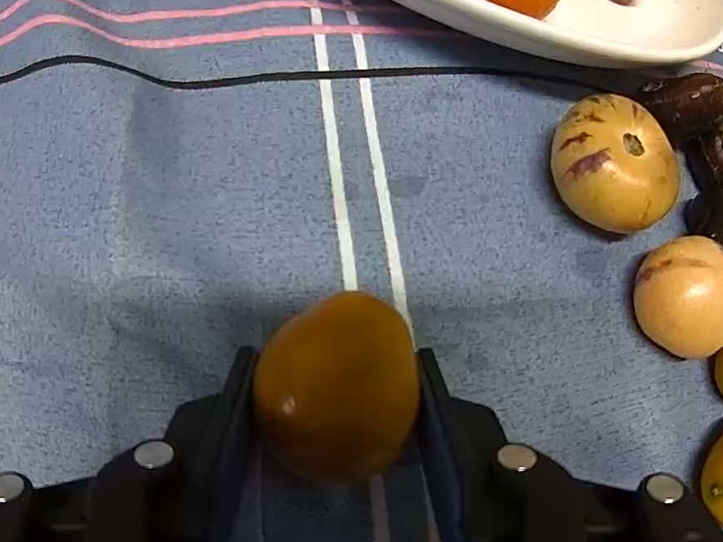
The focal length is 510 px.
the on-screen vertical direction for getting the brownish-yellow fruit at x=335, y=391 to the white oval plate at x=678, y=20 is up
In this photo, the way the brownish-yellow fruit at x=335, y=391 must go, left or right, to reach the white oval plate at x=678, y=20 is right.
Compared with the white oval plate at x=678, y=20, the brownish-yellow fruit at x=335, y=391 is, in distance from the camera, closer.
